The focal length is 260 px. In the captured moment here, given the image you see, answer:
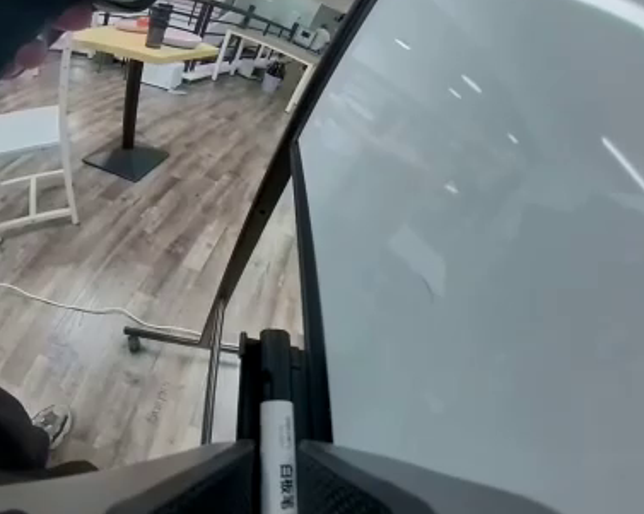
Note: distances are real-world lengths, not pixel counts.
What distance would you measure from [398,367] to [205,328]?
2.508 feet

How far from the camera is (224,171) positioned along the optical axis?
5.782 ft

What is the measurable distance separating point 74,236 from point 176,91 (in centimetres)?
243.3

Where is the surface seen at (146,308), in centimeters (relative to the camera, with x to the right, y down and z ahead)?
(-69.6, 18.0, 85.8)

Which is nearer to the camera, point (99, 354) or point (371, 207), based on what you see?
point (371, 207)

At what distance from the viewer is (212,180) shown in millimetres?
1628

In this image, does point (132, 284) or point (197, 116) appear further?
point (197, 116)

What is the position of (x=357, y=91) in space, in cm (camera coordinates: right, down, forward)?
(3.5, -15.0, 22.5)

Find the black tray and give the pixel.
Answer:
(246, 391)

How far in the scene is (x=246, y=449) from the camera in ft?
0.263

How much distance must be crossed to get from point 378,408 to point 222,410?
0.908 meters

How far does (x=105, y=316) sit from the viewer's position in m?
0.741

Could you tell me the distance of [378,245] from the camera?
0.142 metres

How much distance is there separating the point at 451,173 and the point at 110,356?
103.4cm

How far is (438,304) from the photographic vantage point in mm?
97

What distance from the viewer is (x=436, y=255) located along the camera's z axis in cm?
10.6

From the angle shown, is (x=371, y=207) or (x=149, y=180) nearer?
(x=371, y=207)

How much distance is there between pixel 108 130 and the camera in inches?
58.46
